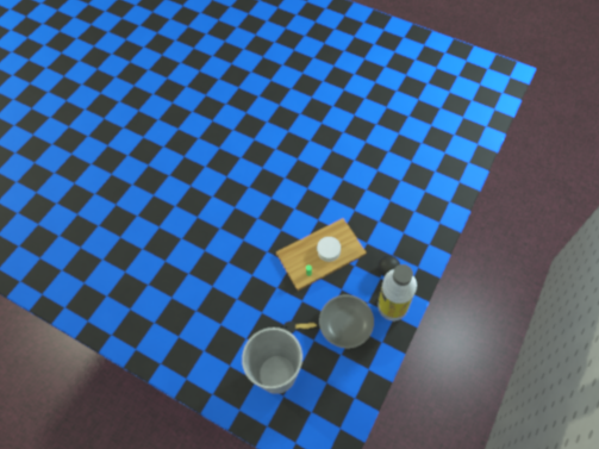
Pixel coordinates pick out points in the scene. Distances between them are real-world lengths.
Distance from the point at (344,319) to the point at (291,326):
9.2 centimeters
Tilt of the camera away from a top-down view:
27°
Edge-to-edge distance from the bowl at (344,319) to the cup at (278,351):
6.1 centimeters
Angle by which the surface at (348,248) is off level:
0°
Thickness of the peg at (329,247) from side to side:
4.1 centimeters
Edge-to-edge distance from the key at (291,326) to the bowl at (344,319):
1.5 centimeters
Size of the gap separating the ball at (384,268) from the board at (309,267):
3.2 centimeters
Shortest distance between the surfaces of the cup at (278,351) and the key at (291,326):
3.7 centimeters
